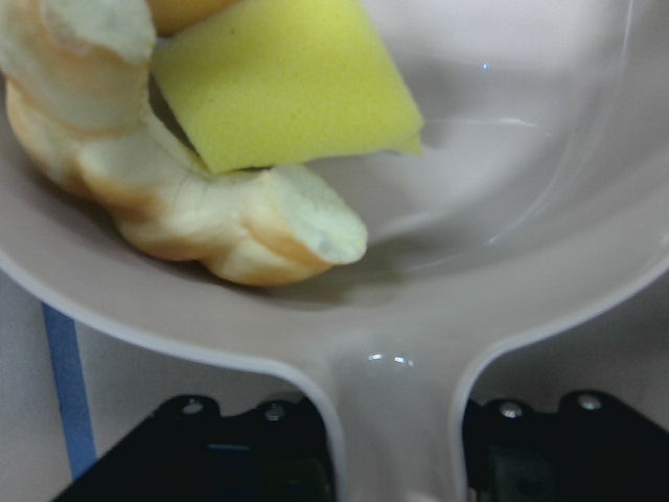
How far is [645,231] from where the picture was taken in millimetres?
137

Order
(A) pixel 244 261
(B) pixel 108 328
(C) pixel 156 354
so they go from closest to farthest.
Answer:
1. (B) pixel 108 328
2. (A) pixel 244 261
3. (C) pixel 156 354

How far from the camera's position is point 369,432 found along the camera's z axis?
109 millimetres

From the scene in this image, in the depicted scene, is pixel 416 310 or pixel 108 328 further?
pixel 416 310

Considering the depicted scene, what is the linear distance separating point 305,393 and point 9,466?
11.9cm

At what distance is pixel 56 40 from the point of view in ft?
0.33

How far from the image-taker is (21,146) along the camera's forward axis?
0.429 ft

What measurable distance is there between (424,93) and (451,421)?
11.1 cm

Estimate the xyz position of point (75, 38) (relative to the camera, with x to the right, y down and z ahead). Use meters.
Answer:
(-0.054, -0.044, 0.099)

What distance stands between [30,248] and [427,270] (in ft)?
0.37

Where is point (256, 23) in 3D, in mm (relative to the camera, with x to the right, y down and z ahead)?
(-22, -63, 132)

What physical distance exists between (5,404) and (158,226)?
92 mm

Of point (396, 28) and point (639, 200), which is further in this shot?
point (396, 28)

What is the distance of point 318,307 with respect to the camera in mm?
141

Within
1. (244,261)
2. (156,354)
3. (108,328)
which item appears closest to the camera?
(108,328)

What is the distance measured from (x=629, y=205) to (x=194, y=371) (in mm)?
149

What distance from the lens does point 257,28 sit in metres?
0.13

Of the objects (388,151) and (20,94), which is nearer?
(20,94)

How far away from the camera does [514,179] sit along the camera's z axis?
170mm

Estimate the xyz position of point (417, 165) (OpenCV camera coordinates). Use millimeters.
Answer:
(28, -30, 168)

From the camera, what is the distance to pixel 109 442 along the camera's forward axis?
163 mm

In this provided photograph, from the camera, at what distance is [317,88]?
13.5 cm

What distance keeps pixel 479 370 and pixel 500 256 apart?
2.02 inches
